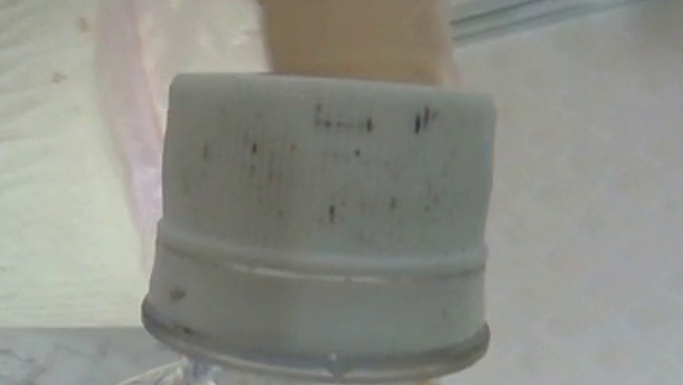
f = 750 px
1. Check whether the white cap measures more than 3 inches from side to side. Answer yes or no.
no
2. Is the white cap nearer the camera than the cream bin, or is it the reverse?
the white cap
